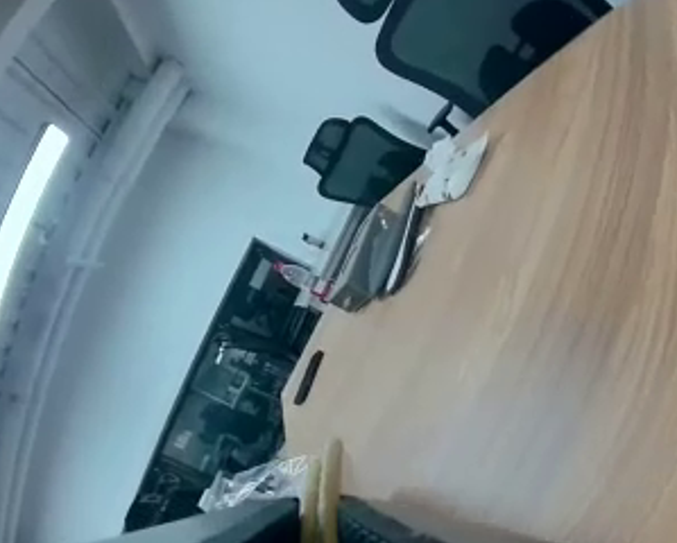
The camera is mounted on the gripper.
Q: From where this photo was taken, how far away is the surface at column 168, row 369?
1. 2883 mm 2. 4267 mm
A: 1
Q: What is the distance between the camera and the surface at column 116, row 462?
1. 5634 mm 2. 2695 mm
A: 2
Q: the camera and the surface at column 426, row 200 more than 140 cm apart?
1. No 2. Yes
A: 1
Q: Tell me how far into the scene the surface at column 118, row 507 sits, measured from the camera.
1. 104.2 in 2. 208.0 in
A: 1
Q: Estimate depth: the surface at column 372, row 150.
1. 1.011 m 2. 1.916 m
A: 2
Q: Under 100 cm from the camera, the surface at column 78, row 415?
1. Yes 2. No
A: 2
